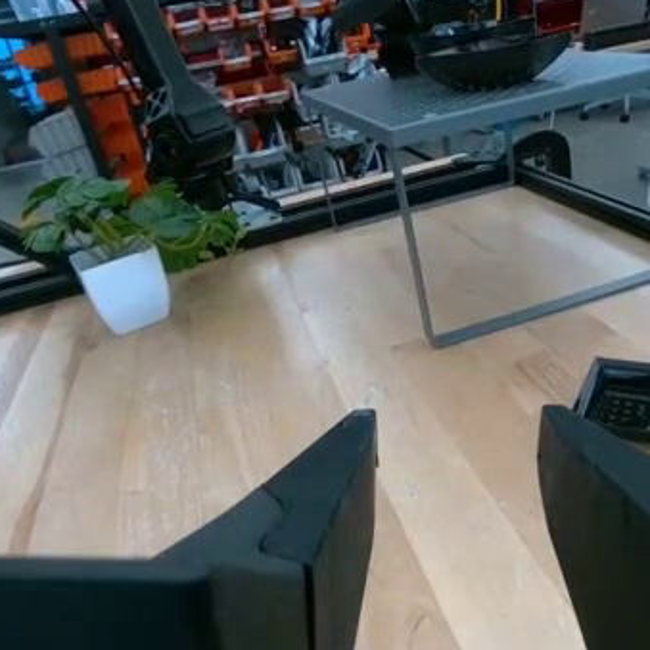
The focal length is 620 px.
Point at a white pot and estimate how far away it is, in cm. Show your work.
Pixel: (123, 282)
Edges: (89, 297), (164, 272)
Apparent size = sqrt((164 - 89)^2 + (297 - 272)^2) = 79 px
Real size: about 6.4 cm
Depth = focal length * real size / apparent size = 620 * 6.4 / 79 = 50.2 cm
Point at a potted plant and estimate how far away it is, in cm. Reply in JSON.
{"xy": [144, 236], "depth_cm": 53.4}
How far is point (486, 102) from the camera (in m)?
0.397
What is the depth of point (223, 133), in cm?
64.7
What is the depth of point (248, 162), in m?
2.243
